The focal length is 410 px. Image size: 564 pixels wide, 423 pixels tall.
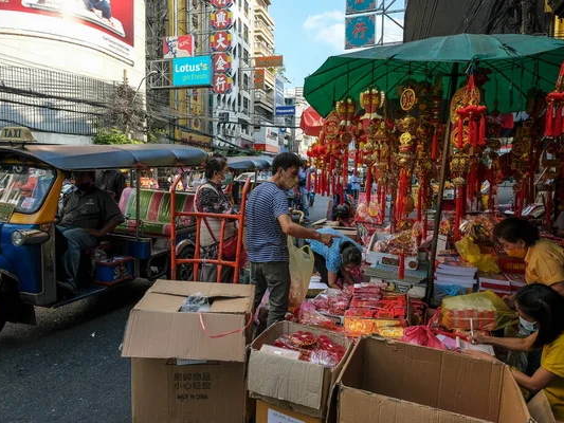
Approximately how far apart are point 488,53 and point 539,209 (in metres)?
5.35

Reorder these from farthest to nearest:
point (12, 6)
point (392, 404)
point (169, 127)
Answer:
point (169, 127) > point (12, 6) > point (392, 404)

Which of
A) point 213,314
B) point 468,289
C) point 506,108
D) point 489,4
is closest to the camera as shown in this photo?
point 213,314

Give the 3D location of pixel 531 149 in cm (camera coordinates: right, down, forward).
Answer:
(248, -61, 410)

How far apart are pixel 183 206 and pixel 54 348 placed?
2.85 m

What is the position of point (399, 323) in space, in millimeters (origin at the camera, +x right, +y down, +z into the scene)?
(821, 781, 2863)

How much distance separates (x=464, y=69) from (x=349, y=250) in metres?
2.02

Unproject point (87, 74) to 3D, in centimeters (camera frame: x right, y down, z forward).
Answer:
(-967, -681, 1994)

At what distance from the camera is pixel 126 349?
2.15 meters

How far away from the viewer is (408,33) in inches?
628

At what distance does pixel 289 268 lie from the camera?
3.44 m

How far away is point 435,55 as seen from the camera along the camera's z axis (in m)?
2.64

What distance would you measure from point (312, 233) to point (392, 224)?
7.47 ft

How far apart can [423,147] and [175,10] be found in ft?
99.6

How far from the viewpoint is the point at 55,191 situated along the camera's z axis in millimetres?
4200

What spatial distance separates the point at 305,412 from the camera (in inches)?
74.2

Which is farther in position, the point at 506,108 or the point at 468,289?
the point at 506,108

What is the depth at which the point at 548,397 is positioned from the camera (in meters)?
2.23

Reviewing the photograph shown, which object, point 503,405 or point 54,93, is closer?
point 503,405

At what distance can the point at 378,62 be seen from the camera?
3996mm

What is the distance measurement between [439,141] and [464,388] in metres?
2.66

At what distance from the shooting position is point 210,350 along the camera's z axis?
221 centimetres

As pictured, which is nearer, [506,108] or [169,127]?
[506,108]
